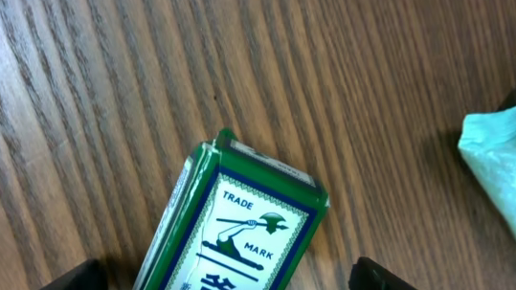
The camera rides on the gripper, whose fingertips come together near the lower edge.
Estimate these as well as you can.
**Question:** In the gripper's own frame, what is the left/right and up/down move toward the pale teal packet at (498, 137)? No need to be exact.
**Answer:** Right 0.08 meters, then up 0.04 meters.

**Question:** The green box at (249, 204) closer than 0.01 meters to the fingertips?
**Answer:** No.

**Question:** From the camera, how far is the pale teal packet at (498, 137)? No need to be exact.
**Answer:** 0.09 meters.

